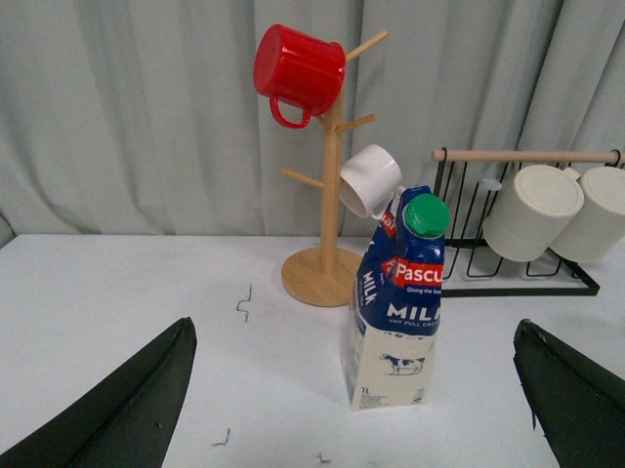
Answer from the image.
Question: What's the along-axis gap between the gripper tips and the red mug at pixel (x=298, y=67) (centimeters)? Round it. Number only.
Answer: 31

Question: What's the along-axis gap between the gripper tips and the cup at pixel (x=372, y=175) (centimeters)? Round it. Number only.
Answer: 36

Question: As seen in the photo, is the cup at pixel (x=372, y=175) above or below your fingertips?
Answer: above

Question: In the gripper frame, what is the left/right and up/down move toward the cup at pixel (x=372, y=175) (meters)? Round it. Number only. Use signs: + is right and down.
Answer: (0.06, 0.10)

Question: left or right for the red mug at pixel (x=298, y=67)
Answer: left

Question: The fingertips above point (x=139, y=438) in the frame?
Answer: yes

